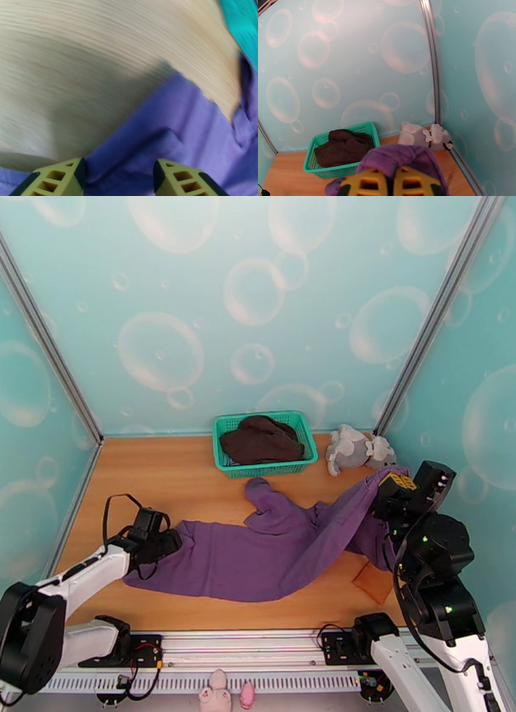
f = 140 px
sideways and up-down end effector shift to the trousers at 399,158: right: 4 mm / up: 12 mm
